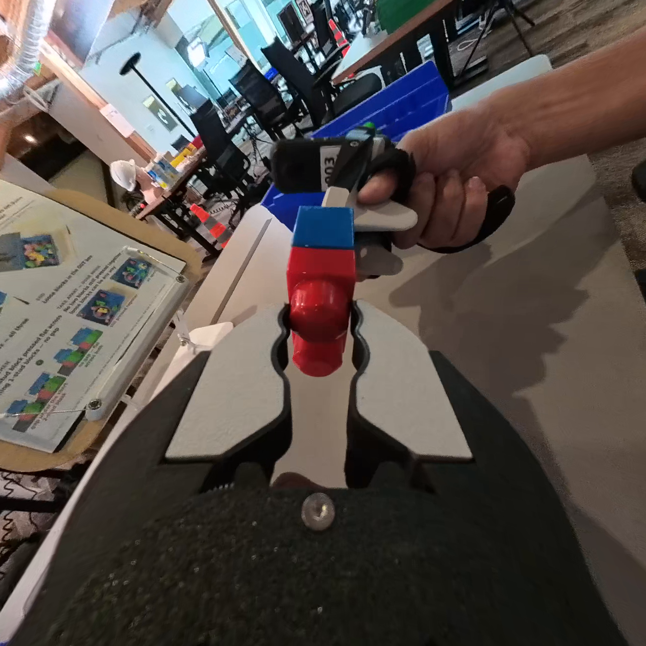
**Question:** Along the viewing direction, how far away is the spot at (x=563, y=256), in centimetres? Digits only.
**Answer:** 25

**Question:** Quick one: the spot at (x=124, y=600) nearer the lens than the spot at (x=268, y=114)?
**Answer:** yes

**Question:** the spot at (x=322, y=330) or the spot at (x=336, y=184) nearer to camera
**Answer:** spot at (x=322, y=330)

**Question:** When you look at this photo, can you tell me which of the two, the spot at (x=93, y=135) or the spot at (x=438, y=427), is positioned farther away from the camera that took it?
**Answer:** spot at (x=93, y=135)

